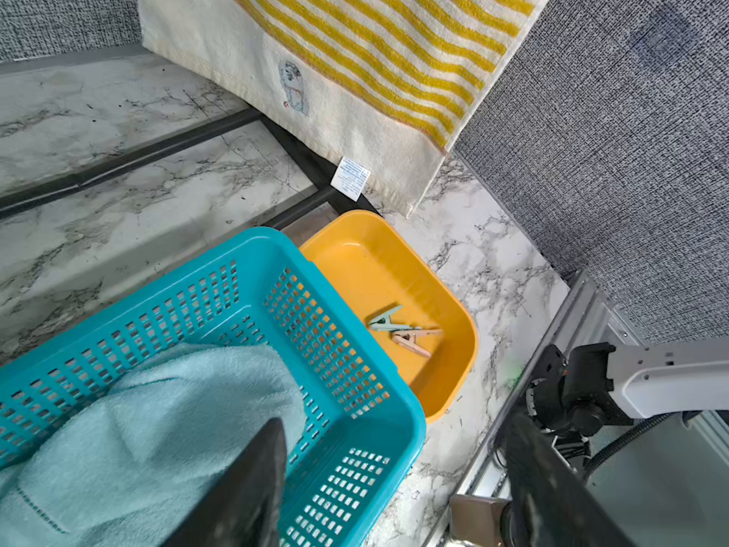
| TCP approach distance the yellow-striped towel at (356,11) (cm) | 27.8 |
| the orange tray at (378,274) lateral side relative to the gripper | left |
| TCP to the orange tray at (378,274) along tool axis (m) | 0.374 |
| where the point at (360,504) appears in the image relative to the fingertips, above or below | below |
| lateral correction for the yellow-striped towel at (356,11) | left |
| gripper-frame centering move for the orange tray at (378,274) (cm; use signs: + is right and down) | -1.9, 20.3 |
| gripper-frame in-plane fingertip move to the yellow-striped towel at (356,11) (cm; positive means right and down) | -2.9, -10.1 |
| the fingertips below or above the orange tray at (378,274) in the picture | below |
